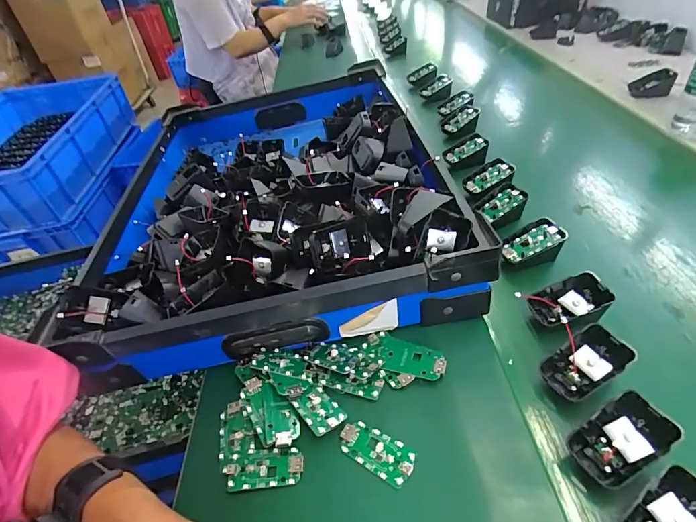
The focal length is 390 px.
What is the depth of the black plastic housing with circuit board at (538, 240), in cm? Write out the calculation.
Edge pixels: (502, 259), (567, 231)
True size ≈ 8.2 cm
Apparent size = √((567 − 502)² + (259 − 231)²) = 71 px
Depth = focal length × true size / apparent size = 390 × 8.2 / 71 = 45.0 cm
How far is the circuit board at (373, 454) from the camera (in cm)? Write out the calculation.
Edge pixels: (342, 428), (411, 474)
True size ≈ 6.8 cm
Apparent size = √((411 − 342)² + (474 − 428)²) = 83 px
Depth = focal length × true size / apparent size = 390 × 6.8 / 83 = 32.0 cm
